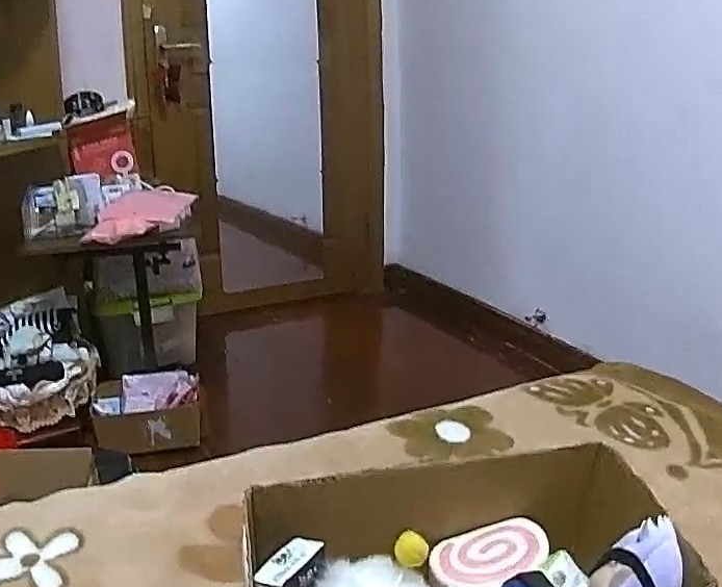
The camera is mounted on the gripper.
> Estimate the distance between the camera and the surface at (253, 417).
1.61 metres
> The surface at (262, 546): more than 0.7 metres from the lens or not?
nope
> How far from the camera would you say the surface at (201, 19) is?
1.91 metres
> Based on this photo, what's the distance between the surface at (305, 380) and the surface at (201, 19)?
1.20 metres
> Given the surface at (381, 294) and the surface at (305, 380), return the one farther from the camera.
the surface at (381, 294)
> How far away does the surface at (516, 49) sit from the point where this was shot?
1.81 metres
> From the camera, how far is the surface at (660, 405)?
0.70 metres
